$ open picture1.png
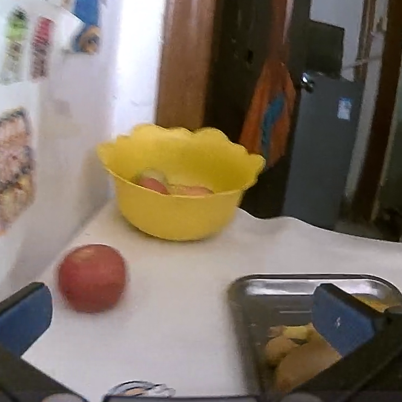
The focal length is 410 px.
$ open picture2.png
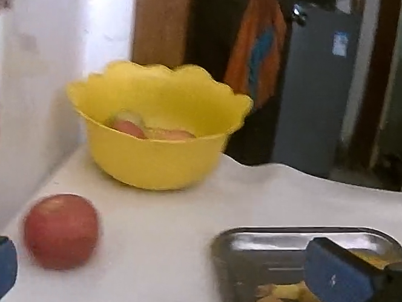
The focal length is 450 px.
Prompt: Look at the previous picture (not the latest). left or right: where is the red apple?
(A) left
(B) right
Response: A

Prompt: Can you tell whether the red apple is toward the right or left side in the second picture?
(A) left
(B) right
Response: A

